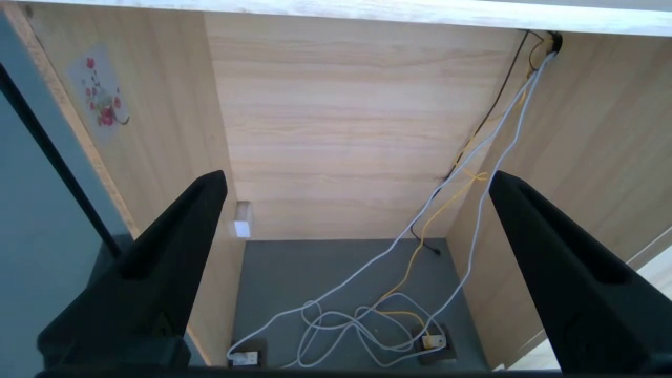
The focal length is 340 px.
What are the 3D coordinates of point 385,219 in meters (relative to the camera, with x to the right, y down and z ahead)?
(0.160, 0.056, 1.184)

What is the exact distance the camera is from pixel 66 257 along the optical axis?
1337mm

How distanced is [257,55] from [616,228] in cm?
75.4

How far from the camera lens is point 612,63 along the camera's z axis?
2.079 feet

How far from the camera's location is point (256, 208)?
1087 mm

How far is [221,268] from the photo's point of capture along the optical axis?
0.86 m

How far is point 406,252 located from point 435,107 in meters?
0.53

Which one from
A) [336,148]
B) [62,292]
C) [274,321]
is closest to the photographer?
[336,148]

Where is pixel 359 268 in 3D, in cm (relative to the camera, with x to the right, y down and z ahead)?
(7.3, 21.2, 117.5)

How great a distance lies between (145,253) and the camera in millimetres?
83

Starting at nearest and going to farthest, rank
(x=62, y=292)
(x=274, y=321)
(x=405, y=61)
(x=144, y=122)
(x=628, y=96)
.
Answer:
(x=144, y=122) < (x=628, y=96) < (x=405, y=61) < (x=274, y=321) < (x=62, y=292)

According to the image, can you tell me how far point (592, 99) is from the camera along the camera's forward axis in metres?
0.67

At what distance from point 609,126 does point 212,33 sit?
762 mm

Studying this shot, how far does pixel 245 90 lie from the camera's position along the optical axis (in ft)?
2.63

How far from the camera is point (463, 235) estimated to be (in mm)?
1149

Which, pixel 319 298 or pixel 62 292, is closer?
pixel 319 298

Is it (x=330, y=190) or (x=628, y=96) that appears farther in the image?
(x=330, y=190)

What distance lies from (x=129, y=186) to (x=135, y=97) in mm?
108

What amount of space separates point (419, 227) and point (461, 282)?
22.0 cm

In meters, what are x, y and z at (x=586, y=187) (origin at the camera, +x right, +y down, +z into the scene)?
(0.479, -0.032, 0.693)

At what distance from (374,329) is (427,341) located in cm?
15.8

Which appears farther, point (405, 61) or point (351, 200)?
point (351, 200)

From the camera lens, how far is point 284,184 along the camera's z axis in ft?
3.36
